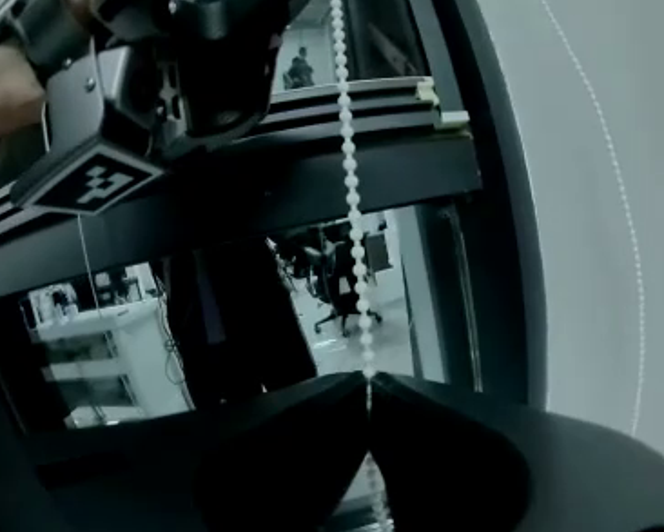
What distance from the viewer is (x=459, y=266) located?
14.45 inches

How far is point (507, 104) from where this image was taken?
0.714 feet

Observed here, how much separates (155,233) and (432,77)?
1.067ft

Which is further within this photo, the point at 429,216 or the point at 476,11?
the point at 429,216

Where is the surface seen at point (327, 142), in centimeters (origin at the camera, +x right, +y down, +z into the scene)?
(-0.6, -11.6, 24.4)

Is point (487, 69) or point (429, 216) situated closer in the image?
point (487, 69)

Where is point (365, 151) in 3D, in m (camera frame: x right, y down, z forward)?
(0.032, -0.113, 0.255)

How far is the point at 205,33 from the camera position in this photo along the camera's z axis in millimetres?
102

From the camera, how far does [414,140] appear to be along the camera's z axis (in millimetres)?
257

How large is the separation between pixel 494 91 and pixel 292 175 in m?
0.226

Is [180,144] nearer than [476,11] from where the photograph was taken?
Yes

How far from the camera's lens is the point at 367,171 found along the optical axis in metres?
0.258

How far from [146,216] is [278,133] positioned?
0.153 metres

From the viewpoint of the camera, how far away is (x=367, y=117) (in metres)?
0.241

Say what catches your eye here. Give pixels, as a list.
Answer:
- chain (340, 55)

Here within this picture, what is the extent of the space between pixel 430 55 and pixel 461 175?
139 mm

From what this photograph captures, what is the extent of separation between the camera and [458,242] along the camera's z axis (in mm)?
357

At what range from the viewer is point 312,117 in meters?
0.240
